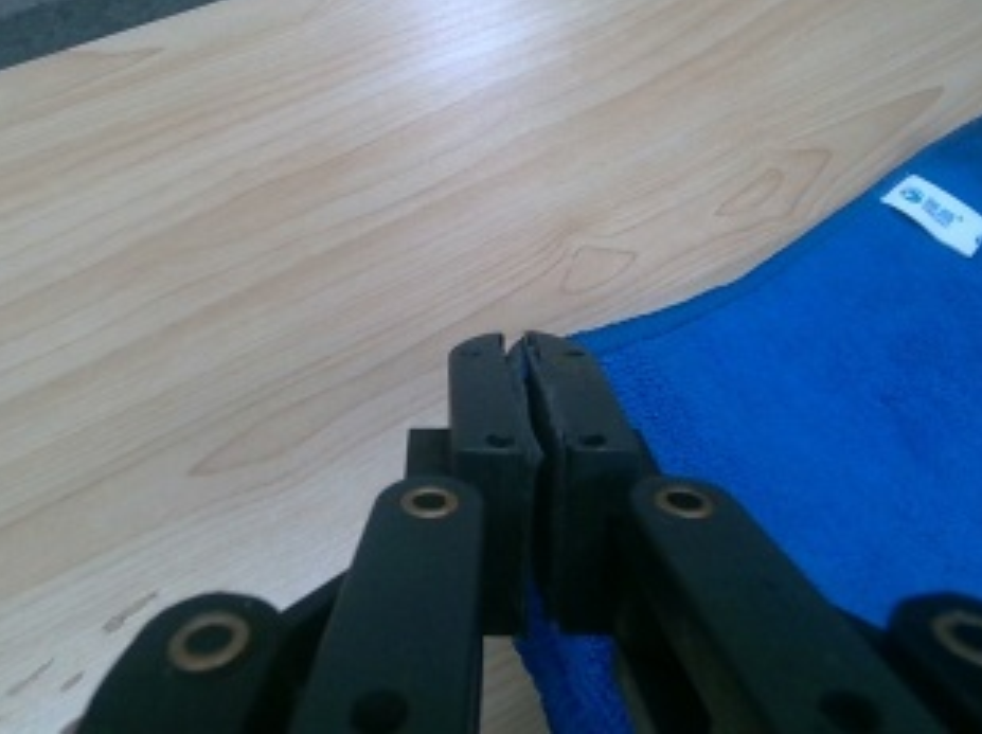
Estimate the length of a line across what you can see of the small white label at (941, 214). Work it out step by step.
True size: about 3.4 cm
Edges: (895, 184), (979, 240)
Size in pixels = sqrt((979 - 895)^2 + (240 - 184)^2) = 101 px
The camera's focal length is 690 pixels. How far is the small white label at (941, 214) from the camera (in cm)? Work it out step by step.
Depth = focal length * true size / size in pixels = 690 * 3.4 / 101 = 23.2 cm
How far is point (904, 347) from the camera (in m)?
0.221
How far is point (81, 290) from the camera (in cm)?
21.5
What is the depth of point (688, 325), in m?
0.220
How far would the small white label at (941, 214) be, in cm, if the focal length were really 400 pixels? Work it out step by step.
Depth = focal length * true size / size in pixels = 400 * 3.4 / 101 = 13.5 cm
